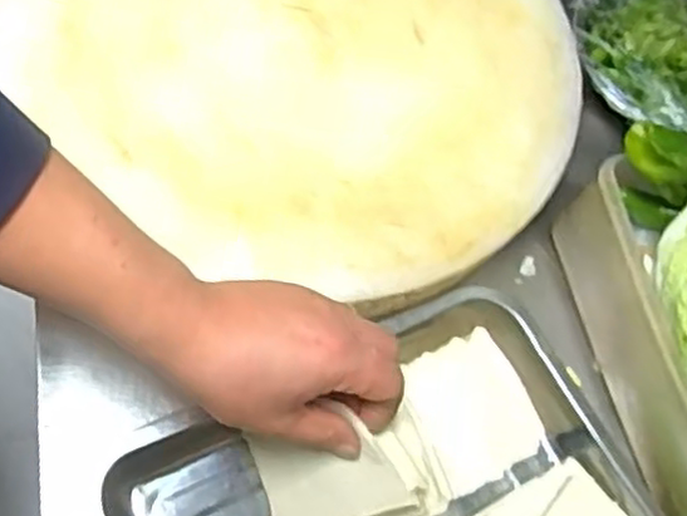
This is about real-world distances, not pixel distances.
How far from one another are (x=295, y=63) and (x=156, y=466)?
1.049ft

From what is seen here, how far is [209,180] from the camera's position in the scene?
1.833 ft

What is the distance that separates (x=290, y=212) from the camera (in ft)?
1.834

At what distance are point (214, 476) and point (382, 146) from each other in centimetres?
26.5

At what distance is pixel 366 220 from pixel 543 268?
194 mm

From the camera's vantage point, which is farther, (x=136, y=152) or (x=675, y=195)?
(x=675, y=195)

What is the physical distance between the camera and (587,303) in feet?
2.195

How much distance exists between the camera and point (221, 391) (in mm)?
419

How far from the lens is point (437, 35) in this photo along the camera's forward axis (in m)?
0.662

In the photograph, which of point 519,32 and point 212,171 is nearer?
point 212,171

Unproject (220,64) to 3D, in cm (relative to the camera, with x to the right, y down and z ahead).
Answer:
(-9.7, -15.1, 60.5)

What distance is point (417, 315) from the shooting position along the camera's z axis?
60.8 centimetres

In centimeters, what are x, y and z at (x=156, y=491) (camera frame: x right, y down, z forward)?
(-12.9, 16.0, 53.4)

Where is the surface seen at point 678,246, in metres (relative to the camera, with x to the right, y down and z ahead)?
(0.205, -0.009, 0.560)

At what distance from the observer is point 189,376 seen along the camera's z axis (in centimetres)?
41.4

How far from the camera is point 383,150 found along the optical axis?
596mm

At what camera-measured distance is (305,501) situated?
0.520m

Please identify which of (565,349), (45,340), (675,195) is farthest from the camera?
(565,349)

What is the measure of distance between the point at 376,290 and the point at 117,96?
237 millimetres

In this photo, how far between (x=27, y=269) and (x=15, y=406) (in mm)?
1024

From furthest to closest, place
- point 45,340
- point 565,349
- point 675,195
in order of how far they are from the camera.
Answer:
1. point 565,349
2. point 675,195
3. point 45,340

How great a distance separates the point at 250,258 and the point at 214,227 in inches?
1.32
